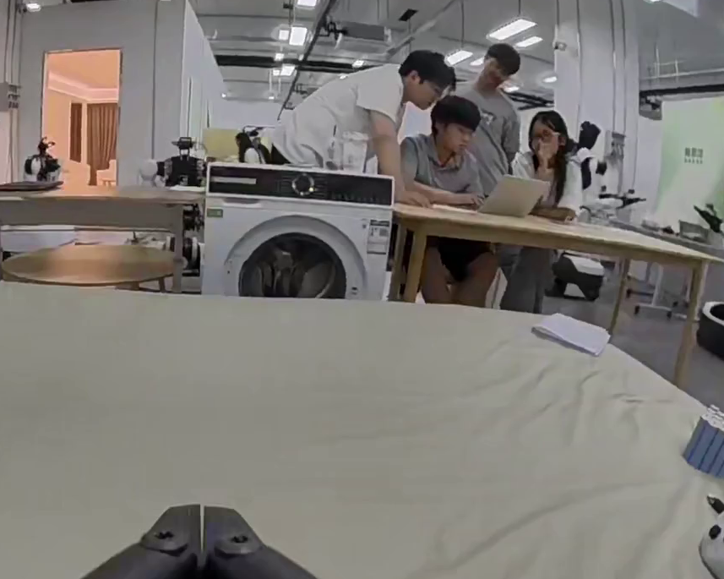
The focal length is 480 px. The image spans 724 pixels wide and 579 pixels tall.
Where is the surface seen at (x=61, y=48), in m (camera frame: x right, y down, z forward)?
(-3.734, -3.325, 4.967)

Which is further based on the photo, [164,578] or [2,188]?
[2,188]

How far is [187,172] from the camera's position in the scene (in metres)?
2.639

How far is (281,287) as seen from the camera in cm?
157.8

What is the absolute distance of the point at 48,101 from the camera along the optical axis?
17.690 ft

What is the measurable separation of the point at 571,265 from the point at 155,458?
165.82 inches

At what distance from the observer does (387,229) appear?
4.985 feet

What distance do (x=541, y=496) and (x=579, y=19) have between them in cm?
714.5

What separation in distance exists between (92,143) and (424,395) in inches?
266.98

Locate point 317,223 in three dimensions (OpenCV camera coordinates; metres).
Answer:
(-0.132, -0.200, 1.459)

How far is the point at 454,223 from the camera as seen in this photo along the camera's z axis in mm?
1573

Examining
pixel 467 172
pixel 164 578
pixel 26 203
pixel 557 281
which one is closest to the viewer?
pixel 164 578

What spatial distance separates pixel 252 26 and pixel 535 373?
29.664 feet

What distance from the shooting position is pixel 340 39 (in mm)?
8165

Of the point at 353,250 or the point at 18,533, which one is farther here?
the point at 353,250

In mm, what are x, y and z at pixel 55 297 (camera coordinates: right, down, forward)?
(-604, 14, 818)

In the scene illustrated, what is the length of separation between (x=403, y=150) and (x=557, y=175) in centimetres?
80.9

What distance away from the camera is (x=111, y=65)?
548.8 cm

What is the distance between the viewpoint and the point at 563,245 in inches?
66.27

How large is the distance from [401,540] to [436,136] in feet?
7.076

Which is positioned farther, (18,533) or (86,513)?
(86,513)

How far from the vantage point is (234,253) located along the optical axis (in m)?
1.436

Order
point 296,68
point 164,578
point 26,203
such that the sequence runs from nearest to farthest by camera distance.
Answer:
point 164,578 < point 26,203 < point 296,68
